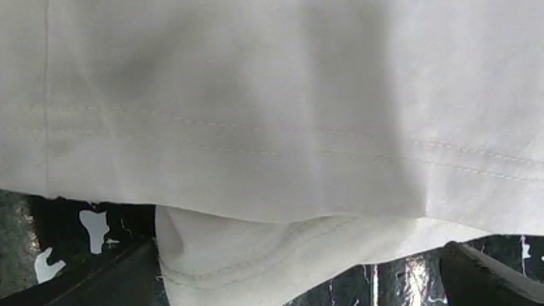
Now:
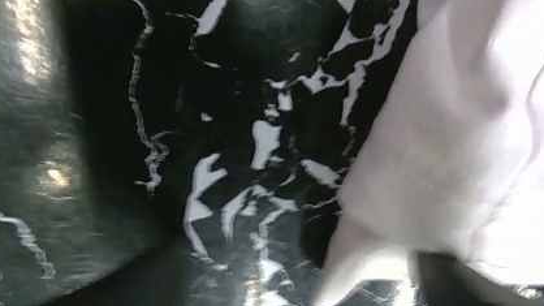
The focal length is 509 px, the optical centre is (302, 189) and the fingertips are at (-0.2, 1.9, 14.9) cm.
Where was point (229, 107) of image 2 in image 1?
[48, 204]
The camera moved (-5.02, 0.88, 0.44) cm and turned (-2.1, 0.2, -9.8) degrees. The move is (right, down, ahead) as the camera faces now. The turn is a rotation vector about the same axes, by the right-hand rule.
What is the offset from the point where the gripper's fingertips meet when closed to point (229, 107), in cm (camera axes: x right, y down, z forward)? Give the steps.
Same point in image 1: (48, 204)
Lens distortion: small
Without the rotation = (48, 204) rotated by (2.1, -0.2, 9.8) degrees = (48, 142)
Shift in x = 48 - 229 = -181 px
Pixels from centre = 48 - 302 = -254 px
Depth = (focal length × move right - pixels from centre × move ahead) / shift = (509 × (-5.02) - (-254) × 0.44) / (-181) = (-2555.18 - (-111.76)) / (-181) = -2443.42 / (-181) = 13.5 cm
Right of the camera = (x - centre x) × depth / focal length = (229 - 302) × 13.5 / 509 = -1.9 cm
Down from the camera = (y - centre y) × depth / focal length = (107 - 189) × 13.5 / 509 = -2.2 cm
Offset = (right, down, depth) - fingertips = (-1.9, -2.2, 13.5) - (-0.2, 1.9, 14.9) = (-1.7, -4.1, -1.4) cm
If I closed now, would that point be between the fingertips? no
